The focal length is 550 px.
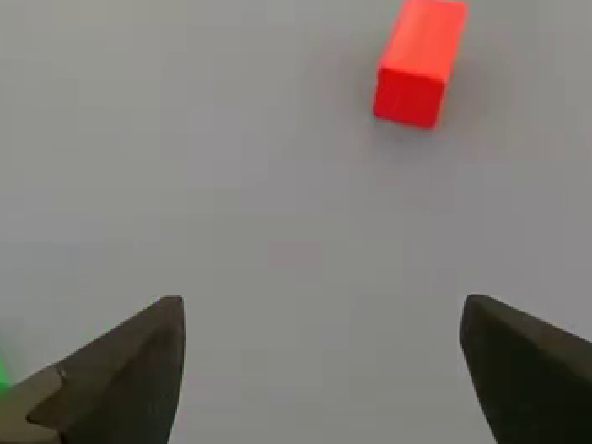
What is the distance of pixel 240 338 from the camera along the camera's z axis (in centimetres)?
19.1

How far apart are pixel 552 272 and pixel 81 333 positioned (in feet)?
0.572

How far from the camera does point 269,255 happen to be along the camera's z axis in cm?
21.1

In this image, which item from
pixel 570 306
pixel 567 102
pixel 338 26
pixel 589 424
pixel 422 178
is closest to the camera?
pixel 589 424

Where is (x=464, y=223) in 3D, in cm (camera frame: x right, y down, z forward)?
(6.7, 0.1, 22.0)

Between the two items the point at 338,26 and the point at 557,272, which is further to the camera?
the point at 338,26

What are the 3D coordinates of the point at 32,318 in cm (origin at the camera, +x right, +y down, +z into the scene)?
(-9.7, 3.5, 19.5)

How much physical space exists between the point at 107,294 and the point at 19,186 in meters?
0.073

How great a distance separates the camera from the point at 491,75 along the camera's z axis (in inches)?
10.80

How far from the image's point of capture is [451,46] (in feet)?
0.796

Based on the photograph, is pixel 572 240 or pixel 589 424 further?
pixel 572 240

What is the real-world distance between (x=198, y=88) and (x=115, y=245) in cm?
9.7

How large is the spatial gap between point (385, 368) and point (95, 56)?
21.9 cm

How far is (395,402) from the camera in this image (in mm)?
177

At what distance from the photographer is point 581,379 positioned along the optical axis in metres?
0.072

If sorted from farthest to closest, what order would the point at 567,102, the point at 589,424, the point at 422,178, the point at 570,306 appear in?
the point at 567,102 > the point at 422,178 > the point at 570,306 > the point at 589,424

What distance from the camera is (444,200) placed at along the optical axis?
0.227 metres

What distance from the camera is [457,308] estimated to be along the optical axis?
0.649 ft

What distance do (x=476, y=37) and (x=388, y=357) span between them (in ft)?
0.620

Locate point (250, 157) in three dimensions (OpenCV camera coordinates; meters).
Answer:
(-0.021, -0.029, 0.242)

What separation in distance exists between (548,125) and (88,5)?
26.0 cm

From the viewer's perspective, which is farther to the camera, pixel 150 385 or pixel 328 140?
pixel 328 140

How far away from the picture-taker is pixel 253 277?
205mm
